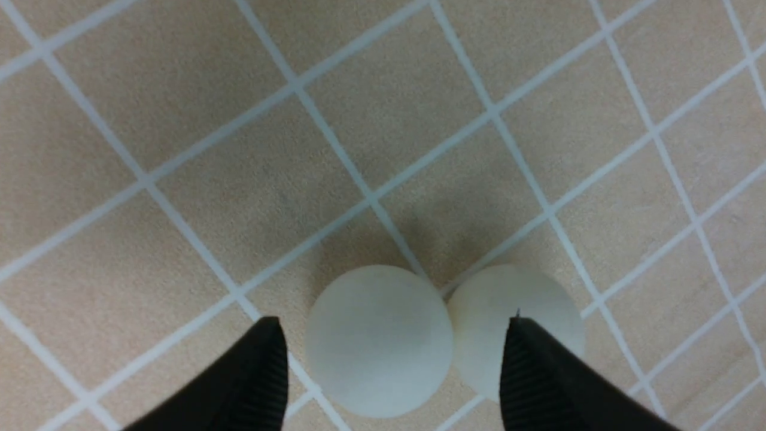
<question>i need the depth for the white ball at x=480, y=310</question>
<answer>0.145 metres</answer>
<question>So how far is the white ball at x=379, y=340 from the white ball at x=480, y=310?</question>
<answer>0.031 metres</answer>
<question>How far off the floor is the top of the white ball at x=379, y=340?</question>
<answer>0.034 metres</answer>
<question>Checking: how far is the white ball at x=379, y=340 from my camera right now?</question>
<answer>0.131 metres</answer>
